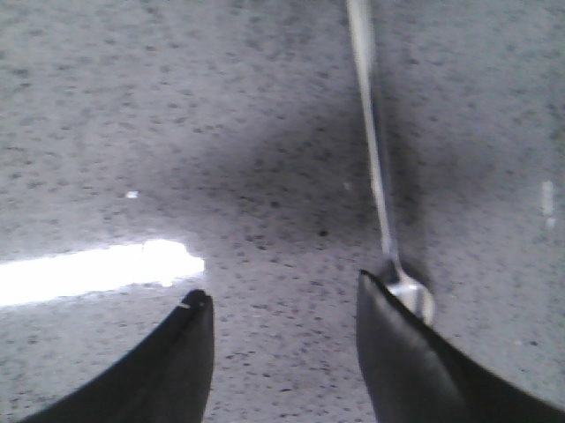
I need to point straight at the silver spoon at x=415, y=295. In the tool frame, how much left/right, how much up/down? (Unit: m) right: 0.063 metres, down: 0.048 metres
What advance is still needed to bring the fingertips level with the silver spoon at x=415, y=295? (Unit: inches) 3.4 inches
